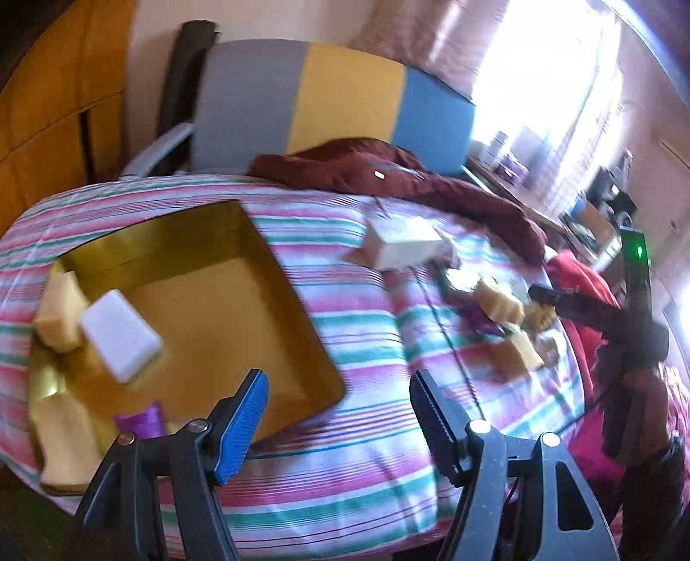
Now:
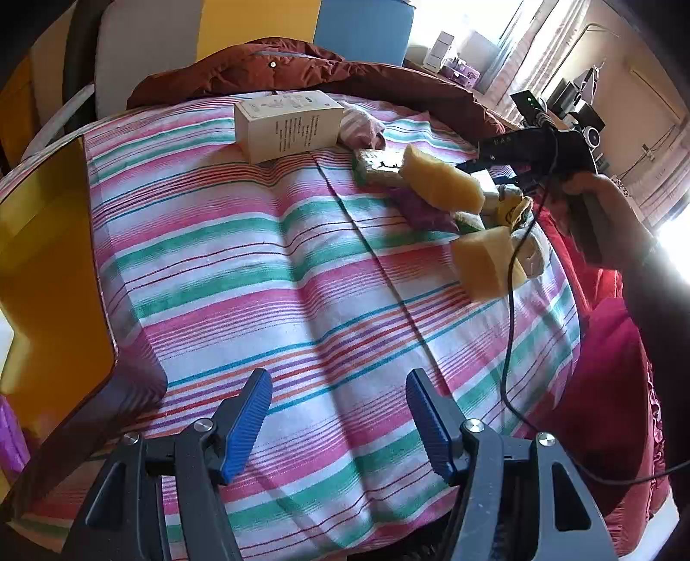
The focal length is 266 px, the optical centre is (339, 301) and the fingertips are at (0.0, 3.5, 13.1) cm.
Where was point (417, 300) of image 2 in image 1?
[476, 379]
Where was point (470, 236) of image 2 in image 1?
[510, 338]
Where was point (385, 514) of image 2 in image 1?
[445, 510]
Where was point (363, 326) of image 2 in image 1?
[445, 391]
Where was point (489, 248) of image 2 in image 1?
[522, 348]
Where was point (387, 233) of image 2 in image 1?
[460, 335]
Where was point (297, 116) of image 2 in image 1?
[412, 243]
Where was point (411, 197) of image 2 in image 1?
[477, 311]
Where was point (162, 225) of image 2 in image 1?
[320, 305]
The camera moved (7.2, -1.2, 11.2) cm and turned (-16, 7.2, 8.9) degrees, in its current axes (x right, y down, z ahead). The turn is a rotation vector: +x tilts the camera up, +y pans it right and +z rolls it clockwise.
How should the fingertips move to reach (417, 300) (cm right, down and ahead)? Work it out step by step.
In image 1: (476, 379)
Lens distortion: too large to triangulate
Estimated depth: about 18.7 cm
Right of the camera: about 5.7 cm
Down from the camera: about -0.1 cm
From the fingertips = (right, down, depth) - fingertips = (5.7, -0.1, 18.7) - (0.0, 3.5, 13.1) = (5.7, -3.6, 5.6) cm
Would the fingertips close on that exact spot? no
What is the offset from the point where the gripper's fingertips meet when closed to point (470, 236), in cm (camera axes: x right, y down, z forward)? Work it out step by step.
In image 1: (510, 338)
Lens distortion: too large to triangulate
Estimated depth: about 19.4 cm
Right of the camera: about 10.8 cm
Down from the camera: about -5.3 cm
From the fingertips = (right, down, depth) - fingertips = (10.8, -5.3, 19.4) - (0.0, 3.5, 13.1) = (10.8, -8.8, 6.3) cm
Would the fingertips close on that exact spot? no
